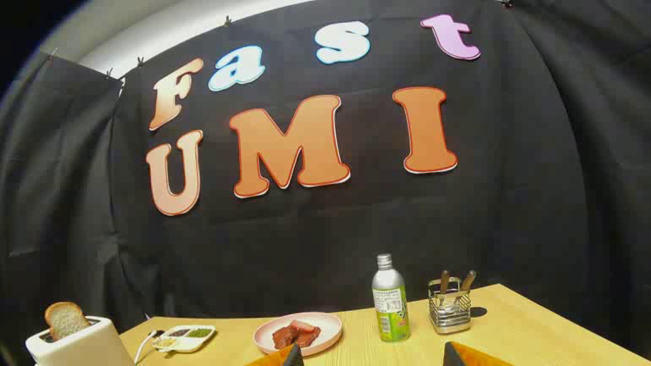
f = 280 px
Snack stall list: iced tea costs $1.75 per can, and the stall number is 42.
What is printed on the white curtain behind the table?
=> The curtain is actually black, and it has colourful letters on it spelling "Fast UMI".
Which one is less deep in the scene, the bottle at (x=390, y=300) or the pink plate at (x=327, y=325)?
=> the bottle
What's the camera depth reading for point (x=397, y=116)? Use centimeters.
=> 78 centimetres
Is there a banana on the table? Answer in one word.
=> No
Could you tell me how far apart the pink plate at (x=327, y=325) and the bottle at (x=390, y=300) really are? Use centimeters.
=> 20 centimetres
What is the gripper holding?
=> The gripper isn't holding anything.
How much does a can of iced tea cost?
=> A can of iced tea costs $1.75.
